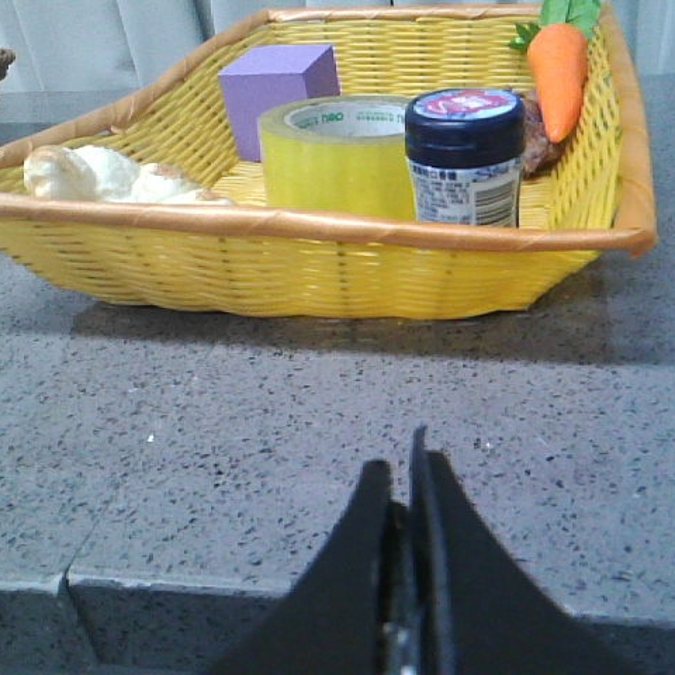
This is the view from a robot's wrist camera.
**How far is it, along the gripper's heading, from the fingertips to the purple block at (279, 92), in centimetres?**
37 centimetres.

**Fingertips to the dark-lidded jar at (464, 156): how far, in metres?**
0.17 metres.

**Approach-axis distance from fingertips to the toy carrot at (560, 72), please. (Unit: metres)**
0.36 metres.

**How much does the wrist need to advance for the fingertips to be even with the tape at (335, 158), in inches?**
9 inches.

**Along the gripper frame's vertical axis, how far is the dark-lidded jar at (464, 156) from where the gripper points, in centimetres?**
4 centimetres up.

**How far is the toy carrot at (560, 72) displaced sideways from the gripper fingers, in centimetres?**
10 centimetres to the right.

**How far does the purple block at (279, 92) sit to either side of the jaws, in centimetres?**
8 centimetres to the left.

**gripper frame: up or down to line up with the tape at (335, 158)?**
Up.

